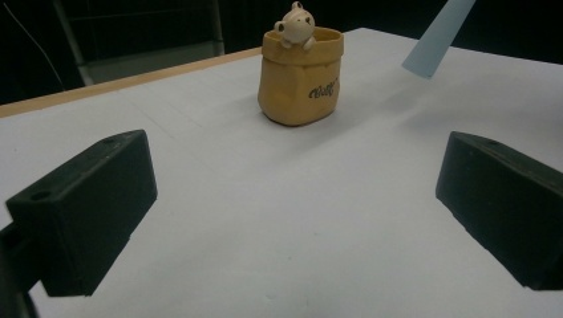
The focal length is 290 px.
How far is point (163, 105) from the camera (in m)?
0.32
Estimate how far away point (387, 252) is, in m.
0.17
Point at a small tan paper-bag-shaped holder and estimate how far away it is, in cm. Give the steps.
Pixel: (299, 80)
Opposite edges: (262, 73), (339, 79)
Apparent span = √((339 − 262)² + (79 − 73)²) = 77 px
True span ≈ 7.4 cm
Distance from the camera = focal length × true span ÷ apparent span = 290 × 7.4 ÷ 77 = 27.9 cm
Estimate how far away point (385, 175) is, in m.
0.22
